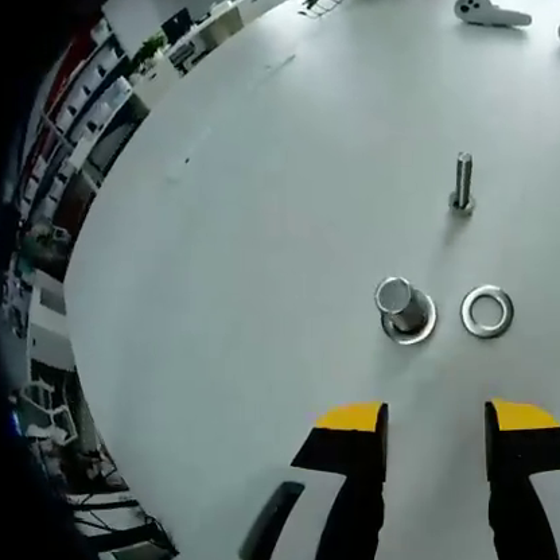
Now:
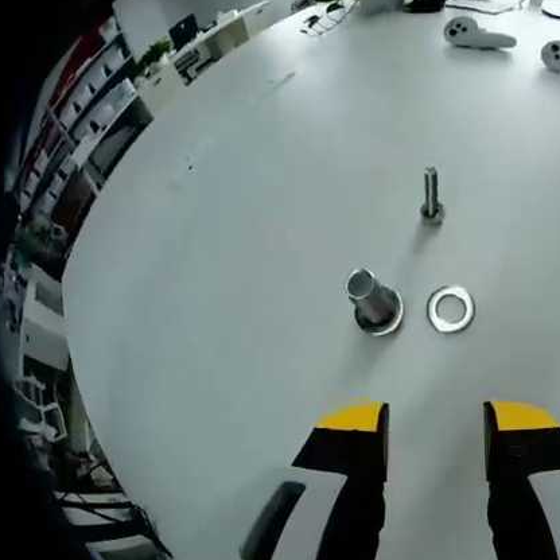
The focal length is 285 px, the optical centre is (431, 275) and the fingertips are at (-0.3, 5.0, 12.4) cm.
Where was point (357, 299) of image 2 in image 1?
[390, 312]
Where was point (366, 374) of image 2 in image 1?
[396, 385]
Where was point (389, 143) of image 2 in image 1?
[404, 126]
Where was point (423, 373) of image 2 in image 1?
[459, 381]
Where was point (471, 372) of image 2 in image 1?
[507, 375]
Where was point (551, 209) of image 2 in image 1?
out of view
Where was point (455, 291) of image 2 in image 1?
[491, 291]
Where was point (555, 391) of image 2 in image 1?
out of view
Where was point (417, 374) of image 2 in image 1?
[453, 383]
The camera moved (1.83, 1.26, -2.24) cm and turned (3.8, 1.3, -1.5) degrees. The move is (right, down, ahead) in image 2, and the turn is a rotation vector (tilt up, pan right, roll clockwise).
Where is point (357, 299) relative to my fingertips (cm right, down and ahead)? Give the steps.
Match in image 1: (390, 312)
Lens distortion: small
With the camera's turn undone = (390, 312) rotated by (-3.8, -1.3, 1.5) degrees = (382, 330)
Disparity in y = 330 - 299 = 31 px
Pixels from centre = 330 - 275 = 55 px
Depth = (focal length * move down - pixels from centre * move ahead) / disparity = (285 * 1.26 - 55 * (-2.24)) / 31 = (359.1 - (-123.2)) / 31 = 482.3 / 31 = 15.6 cm
Right of the camera ≈ -4.2 cm
Down from the camera ≈ 1.3 cm
From the fingertips = (right, down, depth) - fingertips = (-4.2, 1.3, 15.6) - (-0.3, 5.0, 12.4) = (-3.9, -3.7, 3.2) cm
Between the fingers? no
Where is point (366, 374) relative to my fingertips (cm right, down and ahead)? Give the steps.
Match in image 1: (396, 385)
Lens distortion: small
With the camera's turn undone = (396, 385) rotated by (-3.8, -1.3, 1.5) degrees = (385, 407)
Disparity in y = 407 - 374 = 33 px
Pixels from centre = 407 - 275 = 132 px
Depth = (focal length * move down - pixels from centre * move ahead) / disparity = (285 * 1.26 - 132 * (-2.24)) / 33 = (359.1 - (-295.68)) / 33 = 654.78 / 33 = 19.8 cm
Right of the camera ≈ -4.8 cm
Down from the camera ≈ 7.3 cm
From the fingertips = (right, down, depth) - fingertips = (-4.8, 7.3, 19.8) - (-0.3, 5.0, 12.4) = (-4.5, 2.3, 7.4) cm
Between the fingers? no
